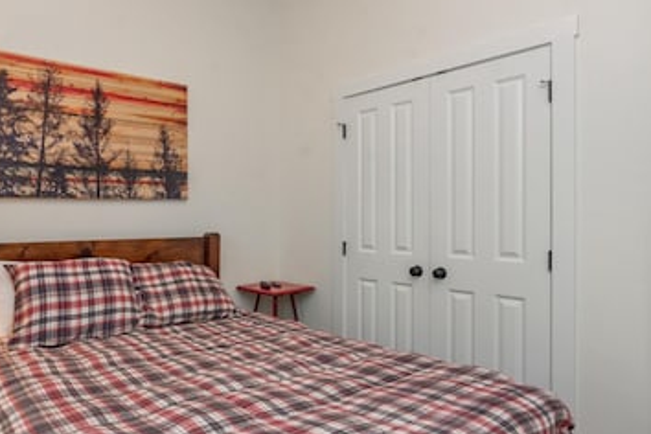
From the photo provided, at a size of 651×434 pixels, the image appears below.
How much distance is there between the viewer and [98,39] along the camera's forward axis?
8.63ft

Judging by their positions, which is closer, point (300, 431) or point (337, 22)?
point (300, 431)

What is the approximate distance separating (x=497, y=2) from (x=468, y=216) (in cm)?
106

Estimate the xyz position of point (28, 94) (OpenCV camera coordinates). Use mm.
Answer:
(-1540, -634, 2332)

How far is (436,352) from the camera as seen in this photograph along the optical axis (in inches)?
110

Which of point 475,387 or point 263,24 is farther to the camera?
point 263,24

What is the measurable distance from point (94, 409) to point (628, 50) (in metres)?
2.43

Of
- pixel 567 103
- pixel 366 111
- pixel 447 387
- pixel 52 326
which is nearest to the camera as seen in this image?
pixel 447 387

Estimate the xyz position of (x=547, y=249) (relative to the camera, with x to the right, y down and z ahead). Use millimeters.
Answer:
(979, 146, 2430)

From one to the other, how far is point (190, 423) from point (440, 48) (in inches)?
91.5

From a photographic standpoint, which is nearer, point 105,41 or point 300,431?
point 300,431

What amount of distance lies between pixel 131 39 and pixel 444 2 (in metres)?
1.78

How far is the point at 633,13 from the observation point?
2232 millimetres

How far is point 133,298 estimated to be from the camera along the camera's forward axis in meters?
2.29

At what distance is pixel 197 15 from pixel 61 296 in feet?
6.69

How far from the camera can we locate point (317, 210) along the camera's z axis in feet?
11.3

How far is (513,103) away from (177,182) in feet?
6.25

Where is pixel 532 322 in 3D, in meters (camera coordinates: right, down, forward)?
(0.93, 0.49, 2.47)

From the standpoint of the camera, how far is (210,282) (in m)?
2.67

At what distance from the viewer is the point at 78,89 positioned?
2.52 metres

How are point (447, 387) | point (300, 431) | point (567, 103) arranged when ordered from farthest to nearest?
point (567, 103) → point (447, 387) → point (300, 431)

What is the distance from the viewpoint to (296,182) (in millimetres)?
3565

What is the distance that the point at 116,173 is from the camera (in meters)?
2.69
